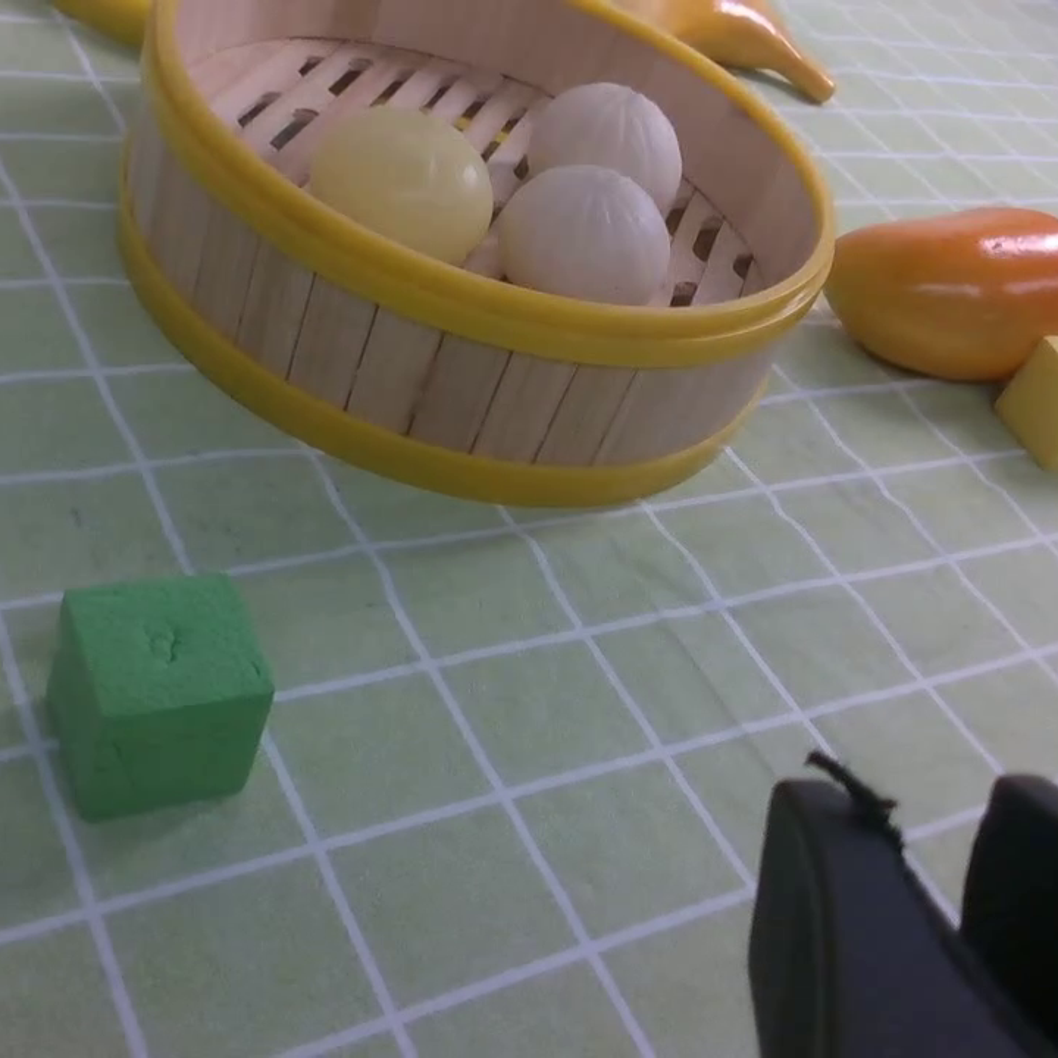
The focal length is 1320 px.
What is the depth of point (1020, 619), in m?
0.415
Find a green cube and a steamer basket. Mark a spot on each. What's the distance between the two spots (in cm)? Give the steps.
Green cube: at (163, 688), depth ≈ 25.7 cm
Steamer basket: at (509, 394), depth ≈ 35.3 cm
Offset in the image plane ≈ 10.1 cm
Depth offset = 35.3 - 25.7 = 9.6 cm
Straight-line distance = √(offset in the image plane² + depth offset²) = √(10.1² + 9.6²) = 13.9 cm
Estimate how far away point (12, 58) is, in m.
0.476
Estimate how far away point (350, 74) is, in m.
0.490
